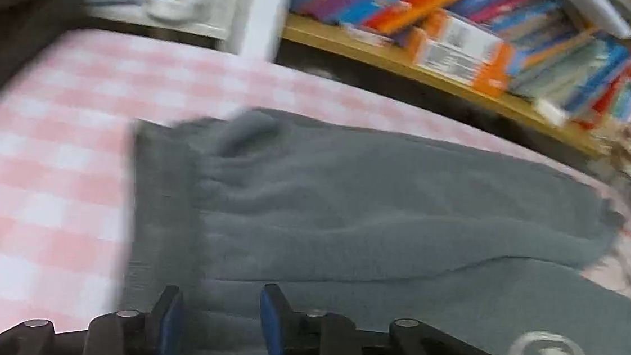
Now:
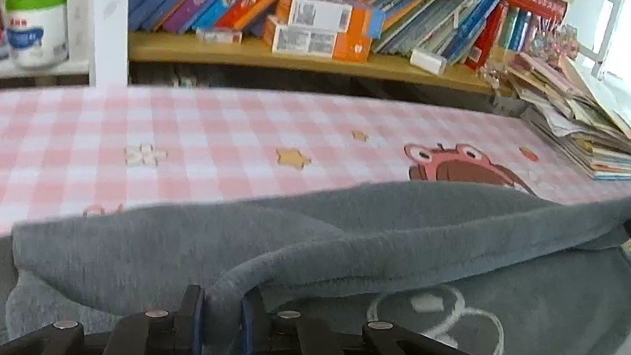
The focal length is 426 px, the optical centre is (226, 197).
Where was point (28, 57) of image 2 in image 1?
[163, 7]
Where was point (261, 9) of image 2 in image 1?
[413, 19]
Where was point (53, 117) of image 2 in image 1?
[190, 75]
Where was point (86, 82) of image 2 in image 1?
[216, 48]
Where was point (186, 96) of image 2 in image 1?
[329, 88]
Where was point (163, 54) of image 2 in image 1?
[311, 39]
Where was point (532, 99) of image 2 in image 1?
out of view
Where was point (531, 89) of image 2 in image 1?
out of view
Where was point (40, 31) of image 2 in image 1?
out of view
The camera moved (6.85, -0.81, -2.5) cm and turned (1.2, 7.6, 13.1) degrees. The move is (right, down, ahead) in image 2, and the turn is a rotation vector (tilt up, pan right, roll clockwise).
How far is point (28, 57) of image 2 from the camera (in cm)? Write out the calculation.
In image 1: (163, 7)
Lens distortion: too large to triangulate
Depth ≈ 47.4 cm
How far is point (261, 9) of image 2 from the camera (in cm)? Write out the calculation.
In image 1: (413, 19)
Lens distortion: too large to triangulate
Depth ≈ 50.9 cm
